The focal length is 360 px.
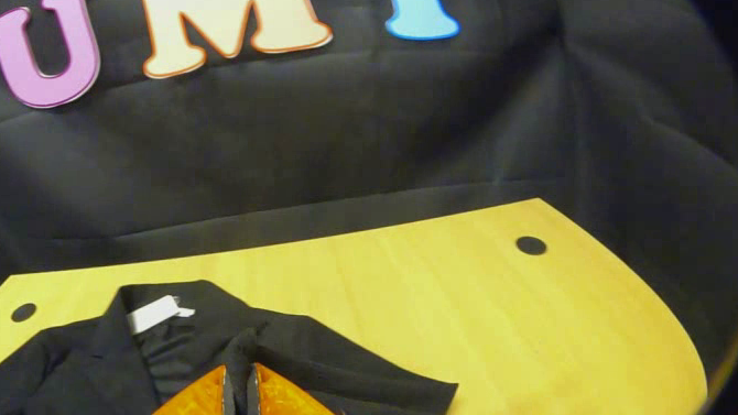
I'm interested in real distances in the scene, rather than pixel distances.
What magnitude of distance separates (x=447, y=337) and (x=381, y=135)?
0.497 meters

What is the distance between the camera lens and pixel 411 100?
29.00 inches

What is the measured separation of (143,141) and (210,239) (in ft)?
0.934

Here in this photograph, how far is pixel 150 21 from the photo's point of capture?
51.4 cm

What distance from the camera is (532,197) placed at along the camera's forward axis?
94.6 cm

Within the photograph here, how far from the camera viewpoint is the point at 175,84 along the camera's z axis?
58.2 cm

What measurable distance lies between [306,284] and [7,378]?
1.423 feet

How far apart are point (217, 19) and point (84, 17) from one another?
0.274 metres

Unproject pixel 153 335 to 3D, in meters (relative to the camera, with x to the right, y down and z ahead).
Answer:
(-0.248, 0.174, 0.351)

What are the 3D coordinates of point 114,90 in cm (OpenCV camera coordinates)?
(-46.0, -28.0, 54.3)

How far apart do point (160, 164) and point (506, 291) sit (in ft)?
2.175

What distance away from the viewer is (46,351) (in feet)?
0.913

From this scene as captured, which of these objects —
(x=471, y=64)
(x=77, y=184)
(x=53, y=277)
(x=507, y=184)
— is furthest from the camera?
(x=507, y=184)

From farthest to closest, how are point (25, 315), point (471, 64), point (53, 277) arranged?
1. point (471, 64)
2. point (53, 277)
3. point (25, 315)

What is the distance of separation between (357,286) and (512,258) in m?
0.249

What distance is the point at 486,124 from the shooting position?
81.7cm

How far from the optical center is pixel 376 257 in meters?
0.540

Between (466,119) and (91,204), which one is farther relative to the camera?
(466,119)

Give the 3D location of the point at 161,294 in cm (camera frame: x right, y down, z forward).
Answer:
(-28.1, 13.6, 42.6)

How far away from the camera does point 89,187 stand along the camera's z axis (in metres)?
0.597

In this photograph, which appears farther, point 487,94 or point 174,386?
point 487,94

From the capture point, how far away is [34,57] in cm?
44.3
